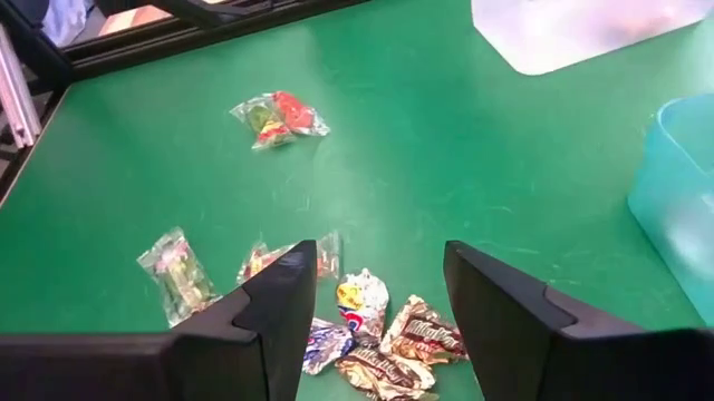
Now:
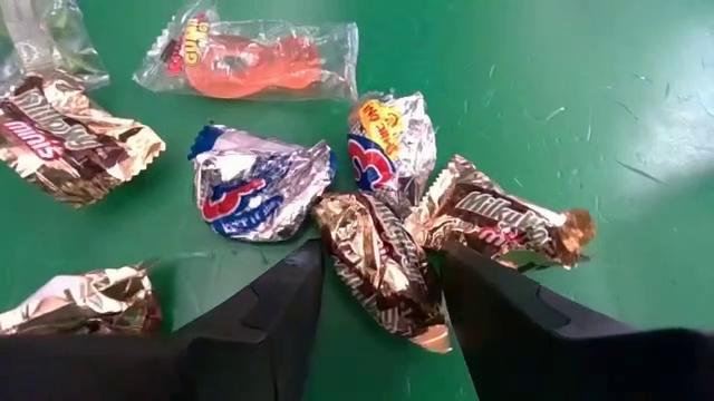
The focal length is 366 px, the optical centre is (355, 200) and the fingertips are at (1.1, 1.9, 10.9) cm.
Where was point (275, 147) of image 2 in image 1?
[319, 322]
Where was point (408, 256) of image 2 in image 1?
[389, 372]
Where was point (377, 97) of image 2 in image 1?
[345, 279]
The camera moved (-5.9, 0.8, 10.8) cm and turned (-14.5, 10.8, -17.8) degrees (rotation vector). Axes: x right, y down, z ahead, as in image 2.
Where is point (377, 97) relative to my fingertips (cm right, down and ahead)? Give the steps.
Match in image 1: (345, 279)
Lens distortion: small
Corrected for the turn = (345, 279) rotated by (14.5, -10.8, 17.8) degrees = (267, 170)
Shift in x = 267 - 377 = -110 px
Pixels from centre = 267 - 355 = -88 px
Depth = (focal length * move right - pixels from centre * move ahead) / shift = (366 * (-5.9) - (-88) * 10.8) / (-110) = (-2159.4 - (-950.4)) / (-110) = -1209 / (-110) = 11.0 cm
Right of the camera = (x - centre x) * depth / focal length = (377 - 355) * 11.0 / 366 = 0.7 cm
Down from the camera = (y - centre y) * depth / focal length = (97 - 200) * 11.0 / 366 = -3.1 cm
Offset = (right, down, depth) - fingertips = (0.7, -3.1, 11.0) - (1.1, 1.9, 10.9) = (-0.4, -5.0, 0.1) cm
Between the fingers? no
